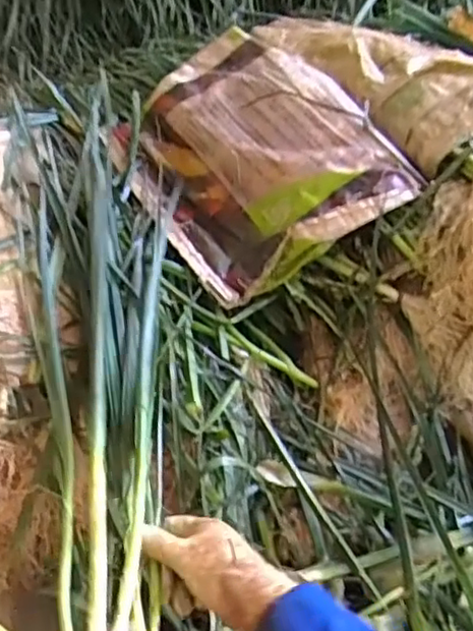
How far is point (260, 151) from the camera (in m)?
0.787
